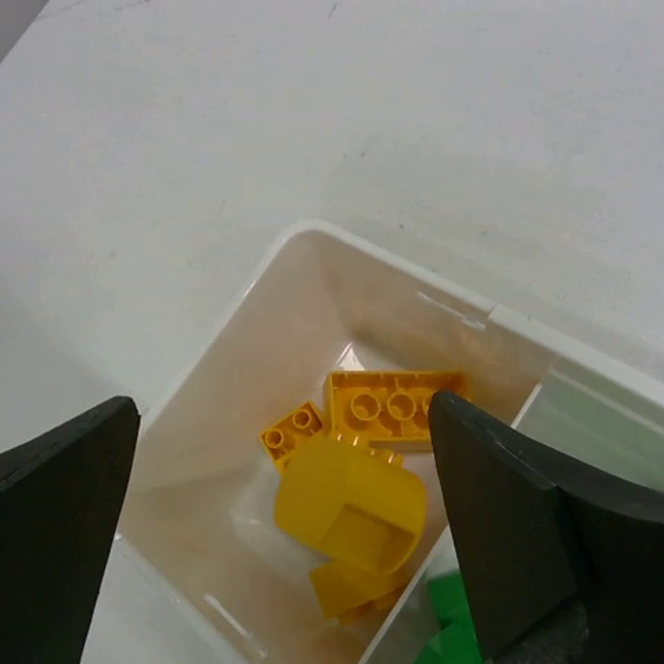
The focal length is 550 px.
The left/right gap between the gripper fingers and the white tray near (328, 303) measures 2 cm right.
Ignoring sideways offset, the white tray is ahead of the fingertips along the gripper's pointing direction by 9 cm.
